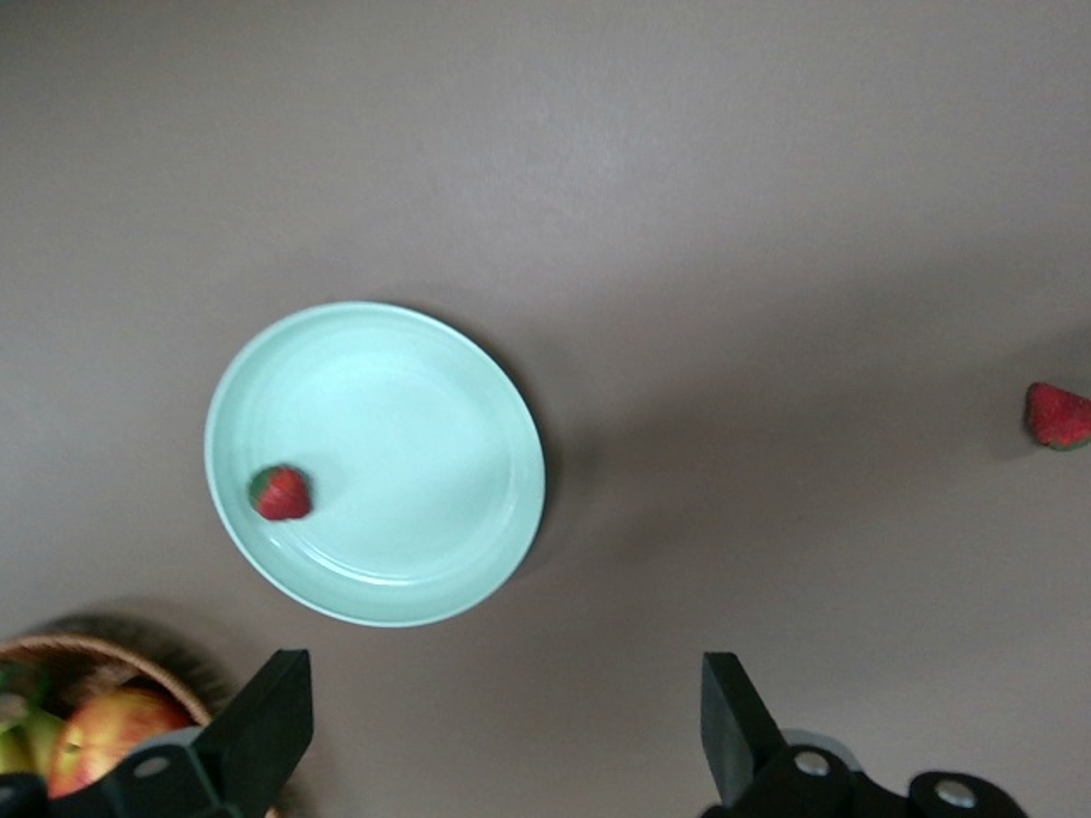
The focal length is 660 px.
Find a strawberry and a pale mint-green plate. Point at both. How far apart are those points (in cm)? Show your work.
Strawberry: pixel (278, 489), depth ≈ 38.3 cm
Pale mint-green plate: pixel (411, 433), depth ≈ 39.1 cm
Difference across the image ≈ 8.3 cm
Depth difference = 39.1 - 38.3 = 0.8 cm
Total distance = sqrt(difference across the image^2 + depth difference^2) = sqrt(8.3^2 + 0.8^2) = 8.3 cm
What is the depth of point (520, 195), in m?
0.36
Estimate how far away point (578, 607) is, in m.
0.42
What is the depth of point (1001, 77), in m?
0.33
